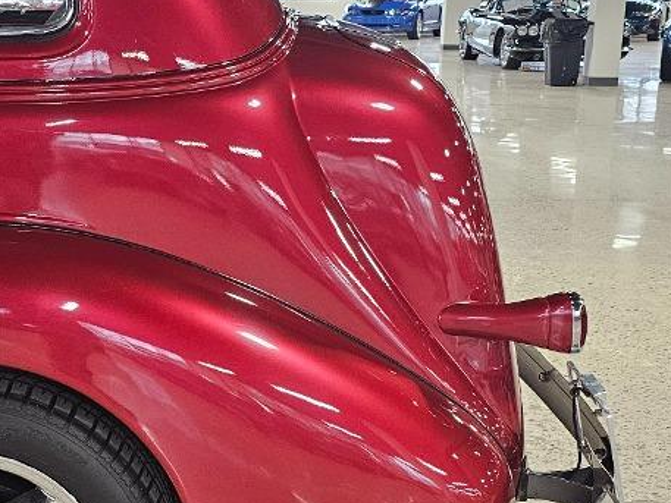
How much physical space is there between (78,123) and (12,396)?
49cm

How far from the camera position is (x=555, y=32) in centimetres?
1715

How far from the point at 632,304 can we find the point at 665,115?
27.9 feet

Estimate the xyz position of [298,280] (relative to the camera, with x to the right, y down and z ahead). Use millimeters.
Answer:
(-69, 53, 2061)

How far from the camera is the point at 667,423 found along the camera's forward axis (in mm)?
3987

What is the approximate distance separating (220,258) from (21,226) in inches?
14.2

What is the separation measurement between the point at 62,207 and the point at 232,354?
0.40 metres

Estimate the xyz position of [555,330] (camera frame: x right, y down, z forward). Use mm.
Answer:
(391, 144, 2168)

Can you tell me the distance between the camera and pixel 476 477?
6.93 ft

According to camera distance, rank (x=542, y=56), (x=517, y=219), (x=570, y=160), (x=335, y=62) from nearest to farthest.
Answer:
1. (x=335, y=62)
2. (x=517, y=219)
3. (x=570, y=160)
4. (x=542, y=56)

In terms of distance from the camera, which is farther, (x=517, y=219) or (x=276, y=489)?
(x=517, y=219)

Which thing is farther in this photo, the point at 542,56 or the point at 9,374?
the point at 542,56

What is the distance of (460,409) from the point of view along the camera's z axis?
221cm

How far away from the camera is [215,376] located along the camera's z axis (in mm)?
1907

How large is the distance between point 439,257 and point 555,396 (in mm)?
722

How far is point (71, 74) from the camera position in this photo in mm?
1964

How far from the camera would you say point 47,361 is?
184 cm

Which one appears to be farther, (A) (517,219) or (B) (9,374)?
(A) (517,219)

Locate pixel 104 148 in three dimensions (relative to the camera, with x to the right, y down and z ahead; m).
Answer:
(-0.40, -0.18, 1.96)

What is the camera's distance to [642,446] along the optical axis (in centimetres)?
379

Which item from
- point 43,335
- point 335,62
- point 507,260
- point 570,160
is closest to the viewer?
point 43,335

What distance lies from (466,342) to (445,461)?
0.95 ft

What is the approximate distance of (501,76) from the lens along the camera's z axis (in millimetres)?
18527
